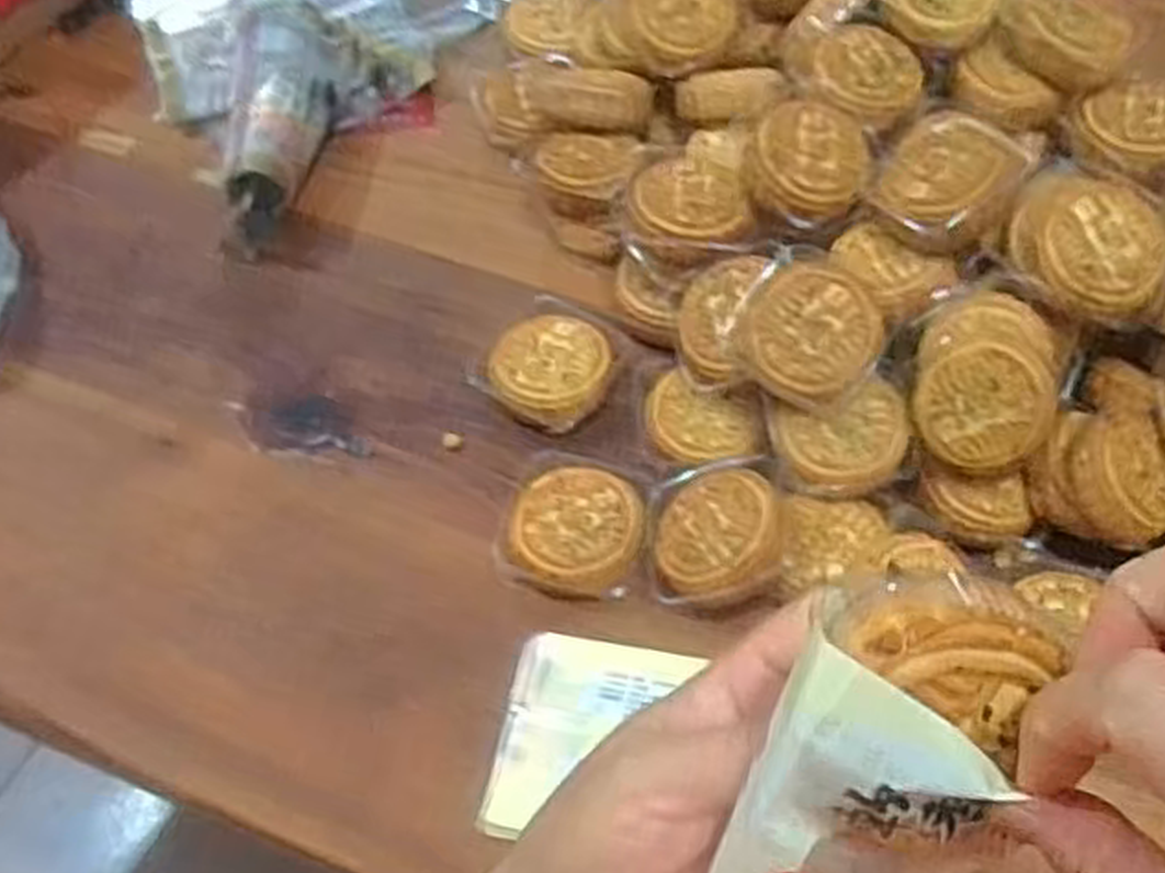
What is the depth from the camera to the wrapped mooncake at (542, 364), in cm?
62.4
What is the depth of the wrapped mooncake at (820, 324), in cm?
54.9
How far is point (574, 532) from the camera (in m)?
0.563
